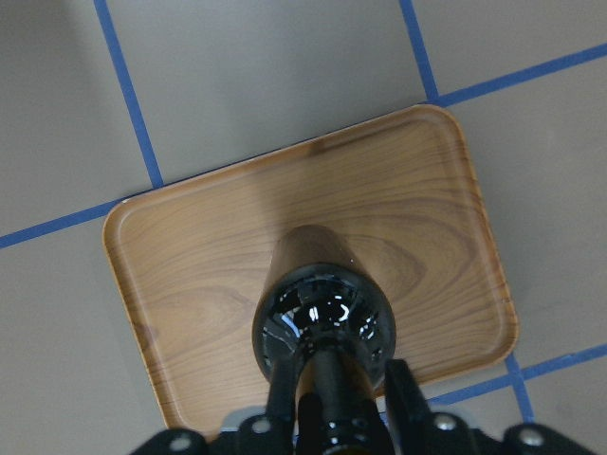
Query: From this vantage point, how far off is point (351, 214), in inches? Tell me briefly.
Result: 14.5 in, roughly.
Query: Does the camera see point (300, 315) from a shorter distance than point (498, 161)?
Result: yes
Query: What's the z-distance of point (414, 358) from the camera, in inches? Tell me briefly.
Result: It's 14.7 in away.
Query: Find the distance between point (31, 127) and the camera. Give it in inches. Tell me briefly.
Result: That's 14.7 in.
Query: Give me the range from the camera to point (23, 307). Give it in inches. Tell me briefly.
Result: Estimated at 15.1 in.
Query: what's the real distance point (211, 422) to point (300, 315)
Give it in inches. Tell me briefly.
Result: Approximately 9.7 in.
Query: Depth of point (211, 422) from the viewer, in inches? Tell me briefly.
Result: It's roughly 15.1 in from the lens.
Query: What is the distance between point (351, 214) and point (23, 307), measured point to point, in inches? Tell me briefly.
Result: 11.7 in or so.
